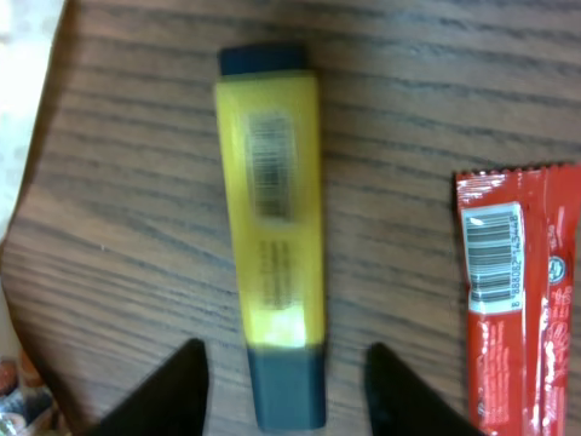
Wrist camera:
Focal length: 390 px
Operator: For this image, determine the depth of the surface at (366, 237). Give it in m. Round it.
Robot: Approx. 0.12 m
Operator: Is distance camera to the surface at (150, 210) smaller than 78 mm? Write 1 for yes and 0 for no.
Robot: 0
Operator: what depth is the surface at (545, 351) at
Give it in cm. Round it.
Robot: Approx. 12 cm
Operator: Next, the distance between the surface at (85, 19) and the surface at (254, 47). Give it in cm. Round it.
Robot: Approx. 5 cm
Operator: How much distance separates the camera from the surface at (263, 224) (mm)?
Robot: Approx. 95 mm
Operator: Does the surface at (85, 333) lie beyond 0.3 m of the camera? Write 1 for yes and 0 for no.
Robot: 0
